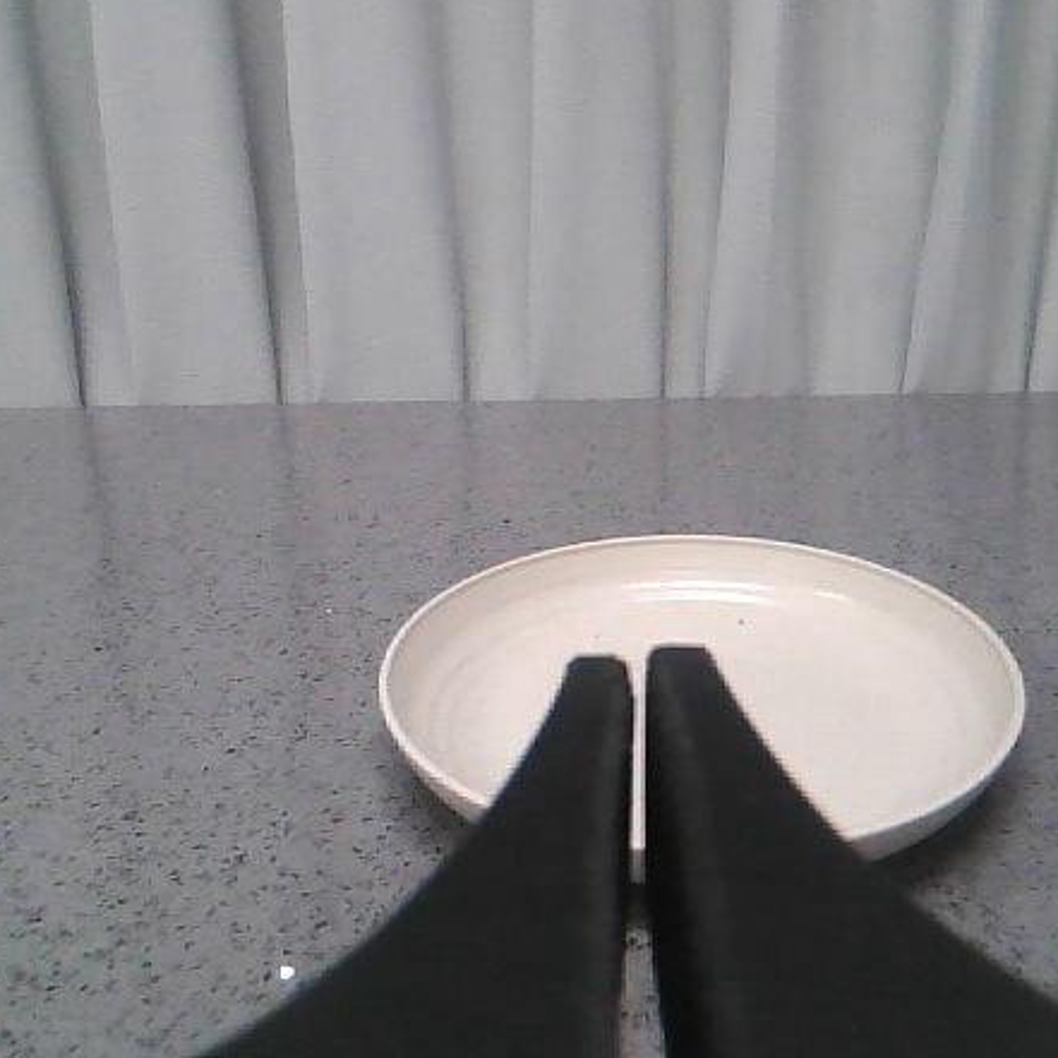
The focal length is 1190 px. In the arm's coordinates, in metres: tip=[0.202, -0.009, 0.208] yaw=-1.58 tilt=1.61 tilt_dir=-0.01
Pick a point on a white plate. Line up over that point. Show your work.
White plate: pixel (852, 675)
Spot straight below the gripper: below the image
Offset right in the image ≈ 0.079 m
Offset up in the image ≈ 0.245 m
Image right, in the arm's axes = (cos(yaw), sin(yaw)) = (cos(-1.58), sin(-1.58)) = (-0.009, -1.000)
Image up, in the arm's axes = (-sin(yaw), cos(yaw)) = (1.000, -0.009)
Move = offset right × image right + offset up × image up = 0.079 × (-0.009, -1.000) + 0.245 × (1.000, -0.009) = (0.244, -0.081) m
New position = tip + move = (0.202, -0.009) + (0.244, -0.081) = (0.446, -0.090) m
Length of the move = √(0.244² + (-0.081)²) = 0.257 m
Lined up before the move (within 0.02 m)? 0.257 ≥ 0.02, so no
